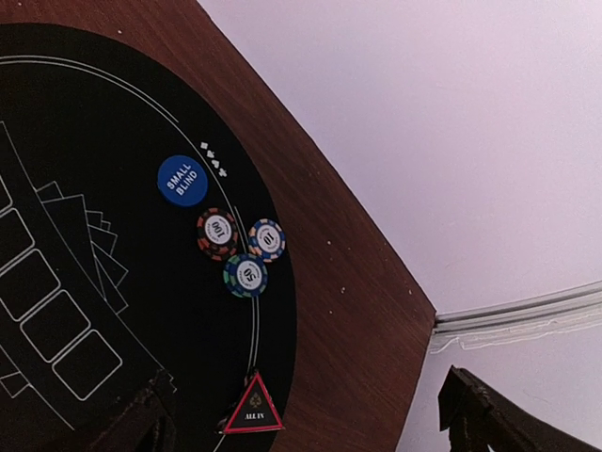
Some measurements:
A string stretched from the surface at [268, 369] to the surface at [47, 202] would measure 234 mm.
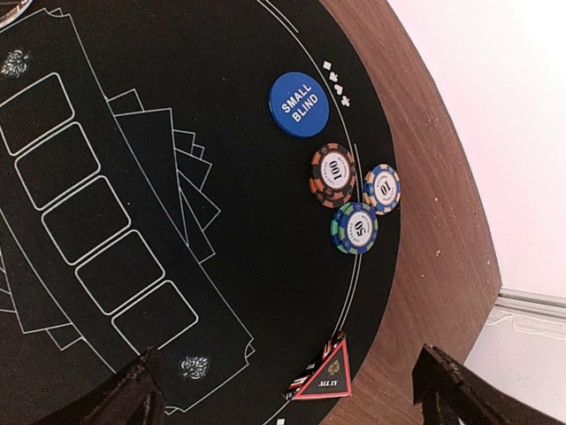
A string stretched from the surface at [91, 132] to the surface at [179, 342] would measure 135 mm.
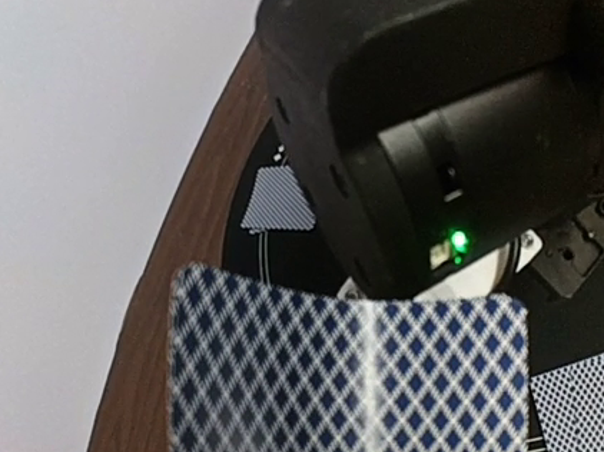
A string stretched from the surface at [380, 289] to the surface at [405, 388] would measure 29 mm.
